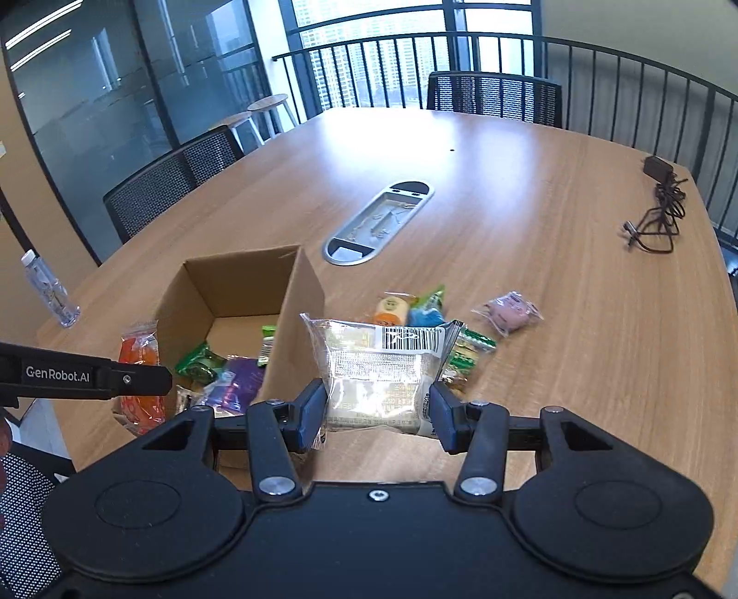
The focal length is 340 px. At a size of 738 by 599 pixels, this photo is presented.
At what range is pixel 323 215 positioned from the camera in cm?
56.8

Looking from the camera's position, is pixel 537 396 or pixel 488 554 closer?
pixel 488 554

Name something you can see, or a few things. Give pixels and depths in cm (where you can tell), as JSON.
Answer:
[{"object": "clear packet", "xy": [378, 372]}, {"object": "cable", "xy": [654, 216]}, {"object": "bottle", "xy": [48, 290]}, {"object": "table", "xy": [553, 230], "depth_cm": 45.8}]

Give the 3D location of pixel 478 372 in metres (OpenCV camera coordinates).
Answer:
(0.098, 0.065, 0.324)

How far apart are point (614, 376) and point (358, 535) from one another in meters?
0.347

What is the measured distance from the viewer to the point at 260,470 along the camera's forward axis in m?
0.061

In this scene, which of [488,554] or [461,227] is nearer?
[488,554]

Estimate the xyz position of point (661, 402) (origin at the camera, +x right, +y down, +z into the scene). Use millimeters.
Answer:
(291, 99, 254)

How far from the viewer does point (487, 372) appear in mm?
322

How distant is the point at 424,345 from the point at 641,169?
2.586ft

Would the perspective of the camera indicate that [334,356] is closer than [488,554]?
No

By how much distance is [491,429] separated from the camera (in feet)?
0.264

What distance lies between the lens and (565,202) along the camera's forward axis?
0.505m

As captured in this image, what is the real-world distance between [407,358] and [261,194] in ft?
2.119

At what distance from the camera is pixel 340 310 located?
410mm

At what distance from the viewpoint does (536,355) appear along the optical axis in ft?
1.066

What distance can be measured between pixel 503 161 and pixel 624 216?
271 millimetres

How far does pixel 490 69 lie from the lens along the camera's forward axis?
1365mm
